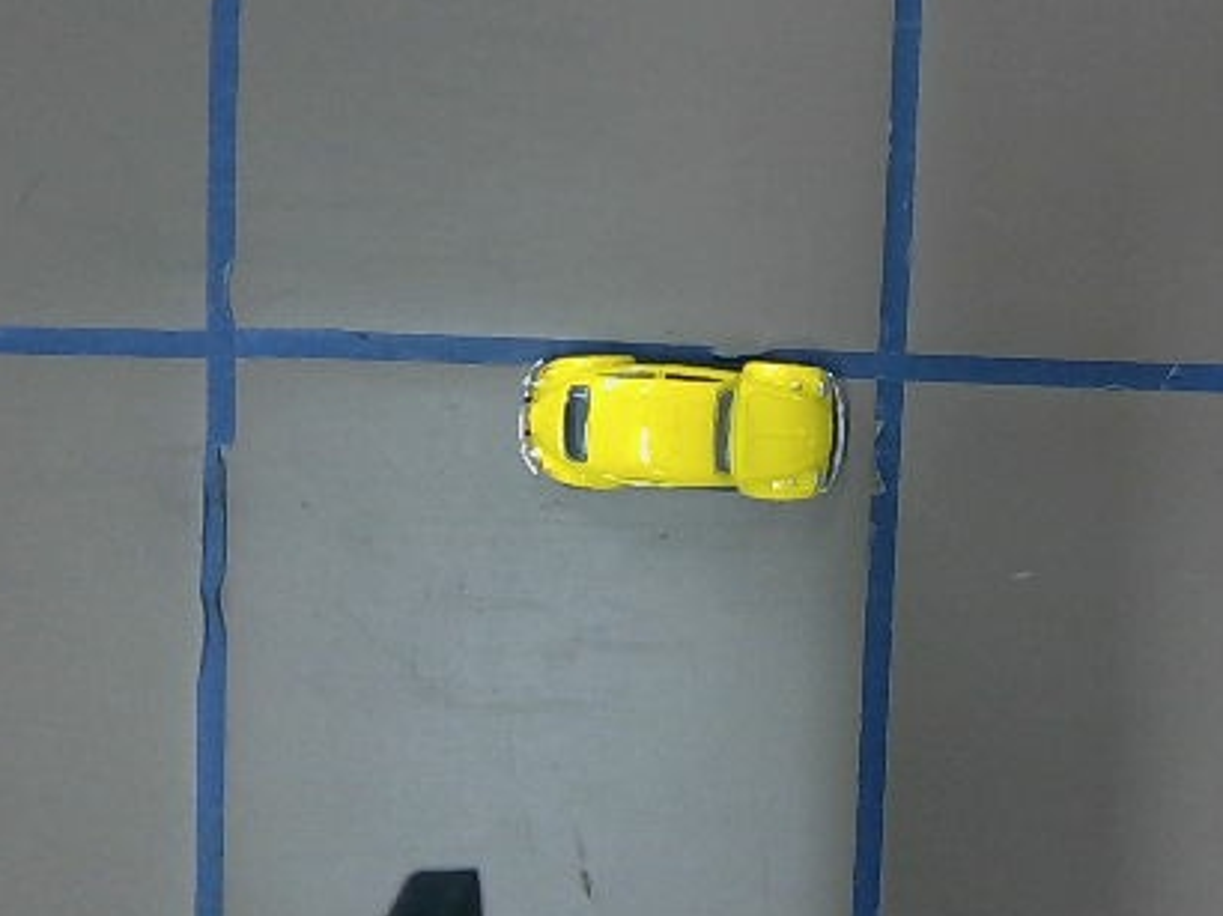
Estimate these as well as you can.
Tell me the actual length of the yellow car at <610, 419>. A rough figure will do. 11 cm
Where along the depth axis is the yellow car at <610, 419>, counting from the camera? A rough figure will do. 46 cm
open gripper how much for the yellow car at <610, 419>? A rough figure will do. 4 cm
